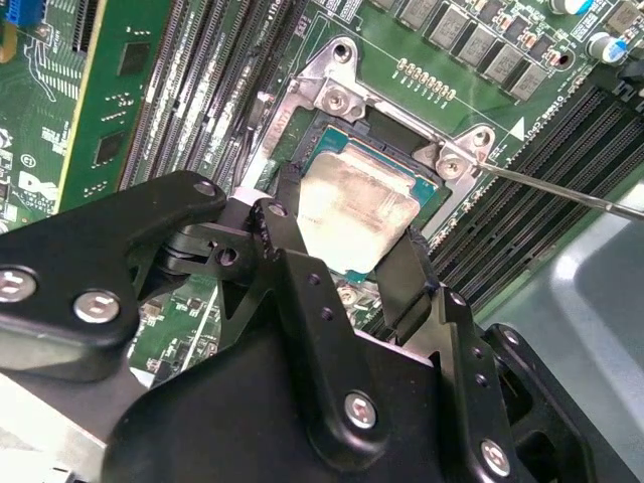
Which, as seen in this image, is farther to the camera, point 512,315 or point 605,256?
point 512,315

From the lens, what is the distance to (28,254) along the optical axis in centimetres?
6.1

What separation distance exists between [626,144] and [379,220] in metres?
0.09

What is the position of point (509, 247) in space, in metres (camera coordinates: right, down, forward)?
(0.077, 0.003, 0.161)

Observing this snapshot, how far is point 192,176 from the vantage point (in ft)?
0.35

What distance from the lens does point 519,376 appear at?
0.10 meters

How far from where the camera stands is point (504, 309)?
18.1 cm

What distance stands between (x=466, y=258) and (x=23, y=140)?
173 millimetres

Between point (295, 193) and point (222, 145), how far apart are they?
0.109ft

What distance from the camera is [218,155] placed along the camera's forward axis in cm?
14.1

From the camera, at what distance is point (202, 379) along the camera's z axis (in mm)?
62

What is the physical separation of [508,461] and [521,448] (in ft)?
0.10

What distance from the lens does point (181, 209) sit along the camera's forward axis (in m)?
0.09

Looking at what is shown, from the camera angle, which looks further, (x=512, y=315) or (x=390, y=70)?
(x=512, y=315)

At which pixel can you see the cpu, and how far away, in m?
(354, 213), 0.143 m

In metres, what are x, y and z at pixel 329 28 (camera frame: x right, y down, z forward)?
(0.003, -0.063, 0.119)

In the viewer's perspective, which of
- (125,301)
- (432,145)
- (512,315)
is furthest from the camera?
(512,315)

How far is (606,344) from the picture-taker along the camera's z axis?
0.449 feet
